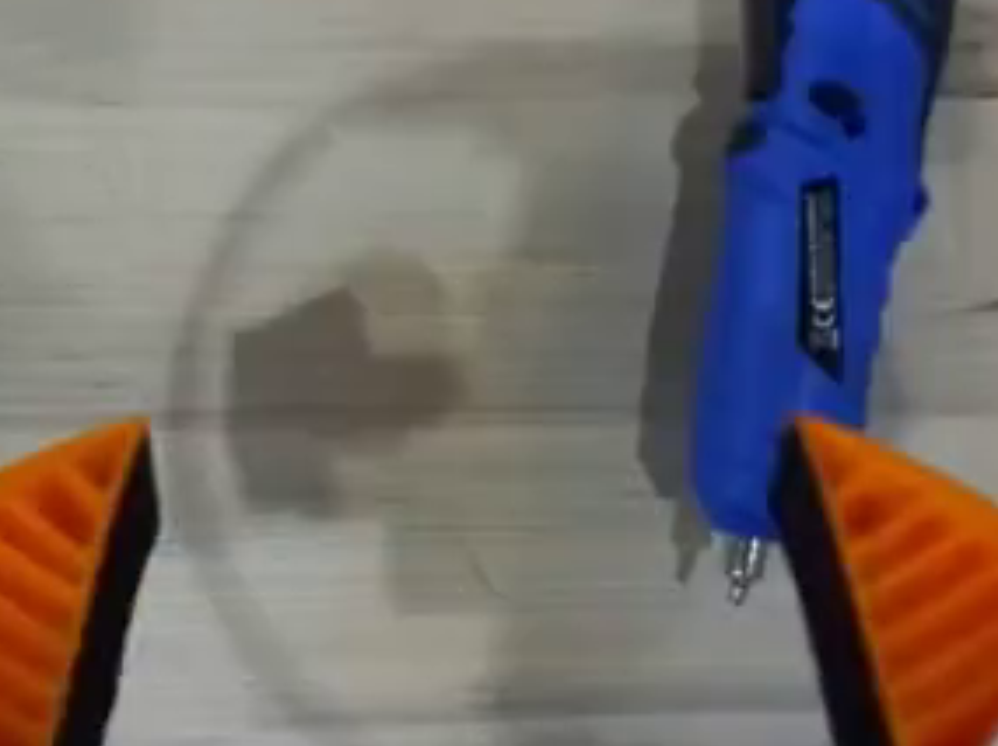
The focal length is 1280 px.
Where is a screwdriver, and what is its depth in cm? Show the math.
Pixel: (845, 5)
Edge pixels: (725, 176), (927, 201)
Apparent span = √((927 - 725)² + (201 - 176)²) = 204 px
Actual span ≈ 5.4 cm
Distance from the camera = focal length × actual span / apparent span = 1280 × 5.4 / 204 = 33.9 cm
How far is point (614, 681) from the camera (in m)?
0.383
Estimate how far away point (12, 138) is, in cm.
35.5
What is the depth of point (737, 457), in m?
0.335
